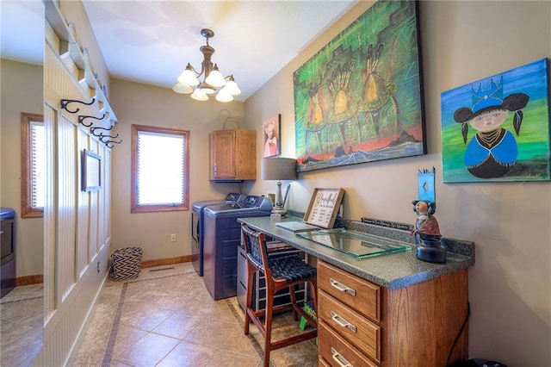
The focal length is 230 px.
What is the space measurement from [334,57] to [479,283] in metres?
1.87

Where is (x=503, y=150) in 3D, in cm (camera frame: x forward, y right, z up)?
(105, 103, 15)

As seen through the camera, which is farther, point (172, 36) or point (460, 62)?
point (172, 36)

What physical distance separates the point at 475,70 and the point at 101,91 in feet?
9.56

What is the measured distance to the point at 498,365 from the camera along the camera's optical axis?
1016 mm

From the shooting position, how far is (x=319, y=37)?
2.27m

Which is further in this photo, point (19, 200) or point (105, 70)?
point (105, 70)

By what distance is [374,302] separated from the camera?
0.96m

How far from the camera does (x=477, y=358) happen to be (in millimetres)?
1111

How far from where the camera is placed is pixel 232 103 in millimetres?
4082

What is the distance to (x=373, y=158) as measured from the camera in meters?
1.68

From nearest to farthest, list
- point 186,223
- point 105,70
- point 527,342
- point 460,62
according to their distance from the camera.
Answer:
point 527,342 < point 460,62 < point 105,70 < point 186,223

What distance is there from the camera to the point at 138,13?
2.01m

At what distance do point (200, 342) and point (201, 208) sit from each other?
1575mm

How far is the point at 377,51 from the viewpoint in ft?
5.32

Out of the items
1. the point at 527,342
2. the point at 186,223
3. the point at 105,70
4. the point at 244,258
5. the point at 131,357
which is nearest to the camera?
the point at 527,342

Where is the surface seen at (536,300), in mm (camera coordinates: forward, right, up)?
(982, 1098, -490)

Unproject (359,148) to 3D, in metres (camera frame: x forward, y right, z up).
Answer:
(1.80, 0.65, 0.27)

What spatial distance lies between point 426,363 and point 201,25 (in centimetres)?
283

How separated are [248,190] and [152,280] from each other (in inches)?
72.2

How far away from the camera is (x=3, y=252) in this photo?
0.90 m

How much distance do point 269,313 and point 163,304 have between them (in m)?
1.51

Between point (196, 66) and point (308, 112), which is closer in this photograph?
point (308, 112)
